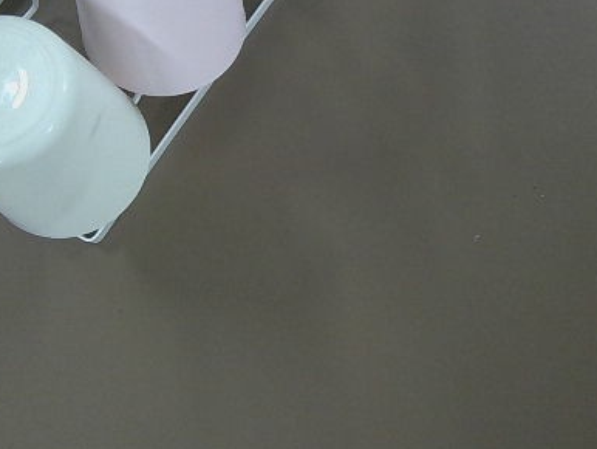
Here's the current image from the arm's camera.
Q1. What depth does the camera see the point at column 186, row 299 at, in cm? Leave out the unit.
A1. 39.6

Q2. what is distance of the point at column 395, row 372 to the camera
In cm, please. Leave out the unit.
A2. 39.9

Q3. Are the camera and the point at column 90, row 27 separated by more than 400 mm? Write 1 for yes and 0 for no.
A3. 0

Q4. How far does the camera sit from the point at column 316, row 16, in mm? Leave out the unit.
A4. 416

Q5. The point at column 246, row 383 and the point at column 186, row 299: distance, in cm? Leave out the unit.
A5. 5.5

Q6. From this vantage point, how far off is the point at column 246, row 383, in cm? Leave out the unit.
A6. 39.3

